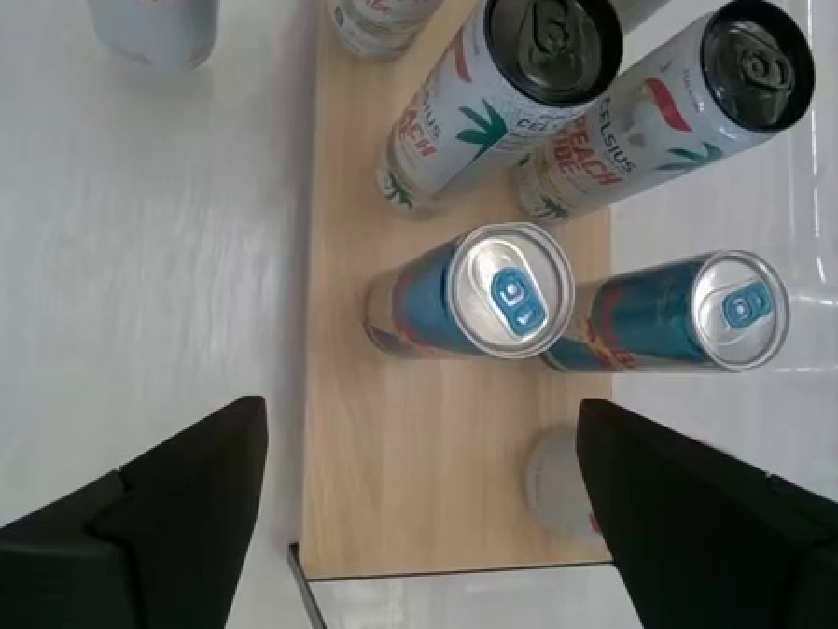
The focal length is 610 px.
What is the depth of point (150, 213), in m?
0.367
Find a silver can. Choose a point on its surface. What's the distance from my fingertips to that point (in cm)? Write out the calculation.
Where the fingertips would meet: at (428, 424), depth ≈ 10.9 cm
Silver can: at (152, 15), depth ≈ 29.1 cm
Forward = object depth − fingertip depth = 29.1 − 10.9 = 18.2 cm
Right of the fingertips ≈ -11.6 cm
Down from the fingertips ≈ -16.6 cm
Total distance = √(forward² + right² + down²) = √(18.2² + (-11.6)² + (-16.6)²) = 27.2 cm
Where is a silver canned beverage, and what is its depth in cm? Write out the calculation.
Location: (480, 299)
Opposite edges: (469, 234), (469, 353)
Size in the image = 353 − 234 = 119 px
Real size ≈ 4.5 cm
Depth = focal length × real size / size in the image = 610 × 4.5 / 119 = 23.1 cm
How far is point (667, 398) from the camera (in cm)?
45.0
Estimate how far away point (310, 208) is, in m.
0.351
